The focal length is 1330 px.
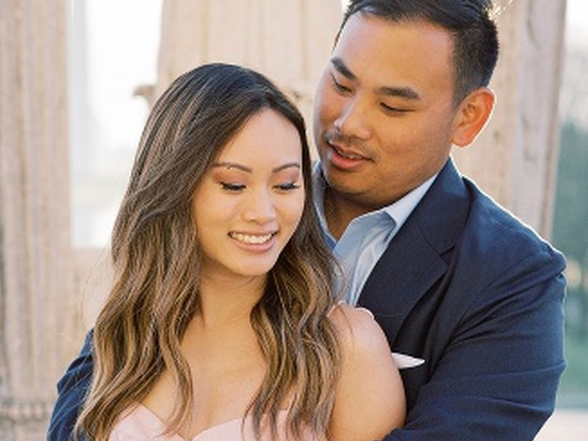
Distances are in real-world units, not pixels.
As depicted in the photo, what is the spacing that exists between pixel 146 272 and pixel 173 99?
0.23 meters

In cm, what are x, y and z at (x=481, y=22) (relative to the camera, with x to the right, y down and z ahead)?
(25, -27, 182)

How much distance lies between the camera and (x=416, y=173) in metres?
1.86

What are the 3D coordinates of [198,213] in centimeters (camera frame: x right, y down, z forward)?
(-12, -1, 171)

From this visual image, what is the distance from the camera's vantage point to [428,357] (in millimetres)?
1767

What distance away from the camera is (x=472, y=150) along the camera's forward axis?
11.5ft

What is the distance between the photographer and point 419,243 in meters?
1.82

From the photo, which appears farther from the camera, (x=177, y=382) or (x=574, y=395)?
(x=574, y=395)

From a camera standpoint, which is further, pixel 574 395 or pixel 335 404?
pixel 574 395

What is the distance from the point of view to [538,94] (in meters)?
3.55

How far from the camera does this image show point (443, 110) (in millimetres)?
1828

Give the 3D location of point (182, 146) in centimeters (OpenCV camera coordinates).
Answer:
(-14, -9, 167)

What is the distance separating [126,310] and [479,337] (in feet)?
1.54

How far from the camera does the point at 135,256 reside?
1.75 metres

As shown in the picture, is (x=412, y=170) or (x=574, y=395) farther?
(x=574, y=395)

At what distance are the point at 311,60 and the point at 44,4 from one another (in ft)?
2.33

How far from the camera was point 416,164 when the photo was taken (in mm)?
1845

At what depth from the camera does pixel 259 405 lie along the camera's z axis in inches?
67.6

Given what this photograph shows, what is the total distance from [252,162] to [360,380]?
0.32m

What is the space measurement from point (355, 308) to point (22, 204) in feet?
6.40

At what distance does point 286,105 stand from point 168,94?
151 mm
